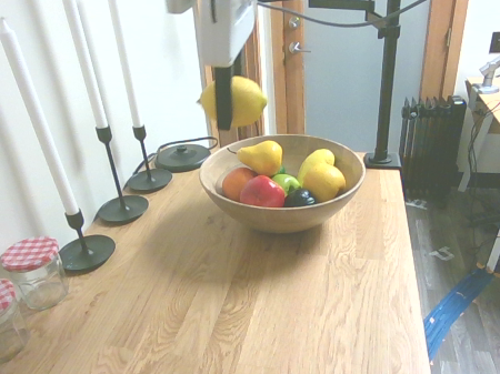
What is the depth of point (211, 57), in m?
0.48
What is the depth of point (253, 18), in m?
0.63
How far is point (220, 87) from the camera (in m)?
0.55
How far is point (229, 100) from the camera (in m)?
0.56
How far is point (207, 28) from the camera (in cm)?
46.3
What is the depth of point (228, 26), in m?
0.46
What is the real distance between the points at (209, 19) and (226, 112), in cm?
14.1
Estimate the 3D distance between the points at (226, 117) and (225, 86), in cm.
4.6
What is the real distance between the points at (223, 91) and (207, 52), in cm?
8.6
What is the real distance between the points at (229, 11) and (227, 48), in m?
0.04
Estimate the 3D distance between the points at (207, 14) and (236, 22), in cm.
4.0
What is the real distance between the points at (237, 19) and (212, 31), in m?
0.05
